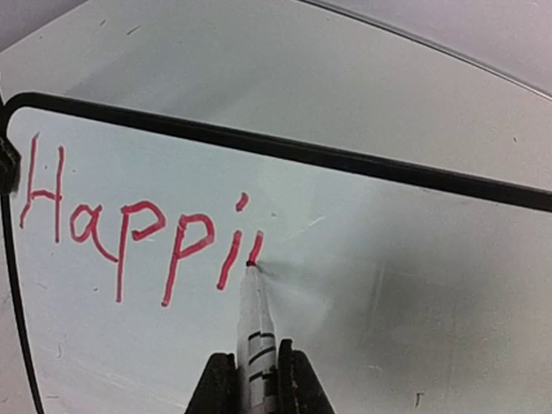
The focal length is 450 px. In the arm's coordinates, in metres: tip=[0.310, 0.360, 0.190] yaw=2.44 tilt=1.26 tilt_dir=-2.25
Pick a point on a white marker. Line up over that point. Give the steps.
White marker: at (256, 334)
Going straight down, the gripper lands: below the image
Error right in the image ≈ -0.002 m
Error up in the image ≈ 0.012 m
Image right, in the arm's axes = (cos(yaw), sin(yaw)) = (cos(2.44), sin(2.44)) = (-0.764, 0.645)
Image up, in the arm's axes = (-sin(yaw), cos(yaw)) = (-0.645, -0.764)
Move = error right * image right + error up * image up = -0.002 * (-0.764, 0.645) + 0.012 * (-0.645, -0.764) = (-0.006, -0.010) m
New position = tip + move = (0.310, 0.360) + (-0.006, -0.010) = (0.304, 0.350) m
Distance to move = sqrt((-0.006)^2 + (-0.010)^2) = 0.012 m
Lined up already (within 0.02 m)? 0.012 < 0.02, so yes
